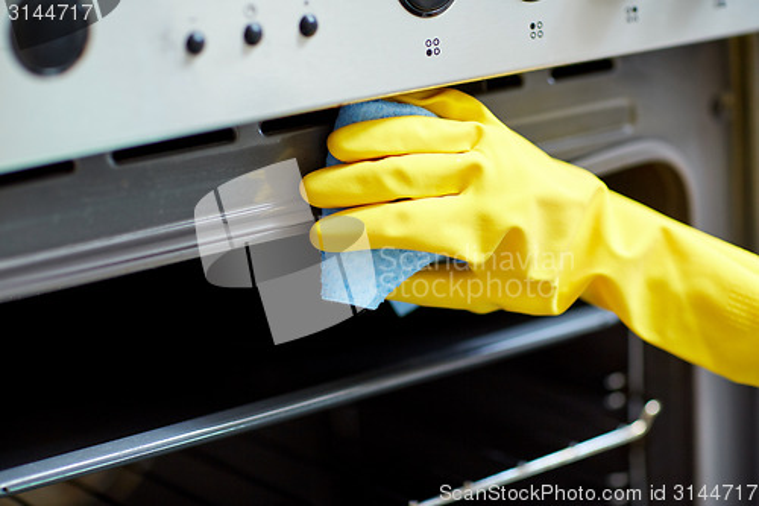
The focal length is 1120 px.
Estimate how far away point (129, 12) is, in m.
0.67
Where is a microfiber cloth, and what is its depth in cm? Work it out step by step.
Position in the image: (381, 260)
Opposite edges: (368, 307), (375, 101)
Apparent span = √((375 - 368)² + (307 - 101)²) = 206 px
Physical span ≈ 13.9 cm
Depth = focal length · physical span / apparent span = 1120 · 13.9 / 206 = 75.6 cm
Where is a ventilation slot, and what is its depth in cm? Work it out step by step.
Position in the image: (175, 146)
Opposite edges: (114, 158), (236, 134)
Apparent span = √((236 - 114)² + (158 - 134)²) = 124 px
Physical span ≈ 8.4 cm
Depth = focal length · physical span / apparent span = 1120 · 8.4 / 124 = 75.9 cm
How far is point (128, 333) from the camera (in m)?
0.93
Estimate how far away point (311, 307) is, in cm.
81.1
